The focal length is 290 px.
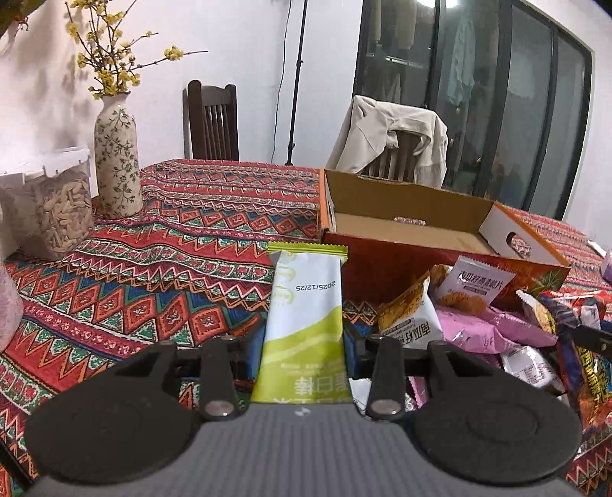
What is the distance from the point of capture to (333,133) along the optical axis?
1.785m

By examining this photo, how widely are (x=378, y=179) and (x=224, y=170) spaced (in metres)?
0.370

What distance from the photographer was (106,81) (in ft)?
0.884

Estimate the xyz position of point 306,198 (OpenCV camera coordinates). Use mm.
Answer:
(4, -104, 510)

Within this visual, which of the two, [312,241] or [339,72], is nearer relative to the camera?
[312,241]

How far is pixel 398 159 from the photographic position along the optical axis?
1.285m

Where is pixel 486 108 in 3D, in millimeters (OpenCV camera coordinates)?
(1500, -1212, 1761)

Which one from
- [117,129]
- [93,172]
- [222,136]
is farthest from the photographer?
[222,136]

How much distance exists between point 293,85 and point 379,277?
1.700 m

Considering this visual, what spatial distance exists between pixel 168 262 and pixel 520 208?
2807 millimetres

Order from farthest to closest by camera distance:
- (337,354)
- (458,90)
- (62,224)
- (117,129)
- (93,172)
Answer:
(458,90)
(93,172)
(117,129)
(62,224)
(337,354)

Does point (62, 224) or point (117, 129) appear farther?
point (117, 129)

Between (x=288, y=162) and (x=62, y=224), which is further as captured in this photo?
(x=288, y=162)

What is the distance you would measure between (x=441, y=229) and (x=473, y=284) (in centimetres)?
26.9

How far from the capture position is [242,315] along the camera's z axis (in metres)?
0.241

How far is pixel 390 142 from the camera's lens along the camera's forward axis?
1.234 m

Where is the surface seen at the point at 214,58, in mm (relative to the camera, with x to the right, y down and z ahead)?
(-318, -702, 801)

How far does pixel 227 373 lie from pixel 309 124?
6.149 ft

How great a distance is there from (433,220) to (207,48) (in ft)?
2.894

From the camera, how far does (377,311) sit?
26.2cm

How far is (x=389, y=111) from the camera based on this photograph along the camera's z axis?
1.175m

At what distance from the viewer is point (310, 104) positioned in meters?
1.662

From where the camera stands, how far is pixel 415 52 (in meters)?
1.621
